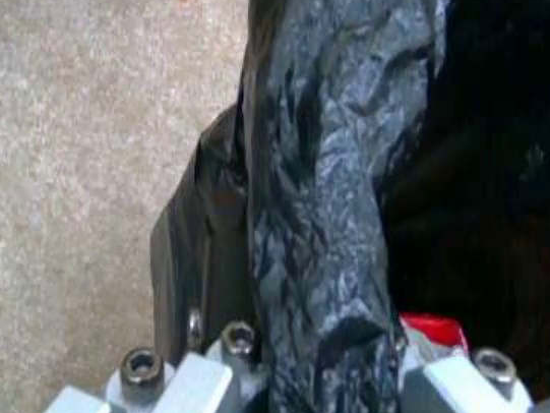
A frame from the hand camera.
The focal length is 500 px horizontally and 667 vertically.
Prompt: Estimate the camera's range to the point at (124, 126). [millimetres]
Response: 481 mm

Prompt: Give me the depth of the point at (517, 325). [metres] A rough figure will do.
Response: 0.22 m

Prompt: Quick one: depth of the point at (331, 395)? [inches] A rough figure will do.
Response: 3 in

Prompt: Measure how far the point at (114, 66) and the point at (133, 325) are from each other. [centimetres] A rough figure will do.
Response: 21 cm

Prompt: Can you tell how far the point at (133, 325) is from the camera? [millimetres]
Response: 406 mm

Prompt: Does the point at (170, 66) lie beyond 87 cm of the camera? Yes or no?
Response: no

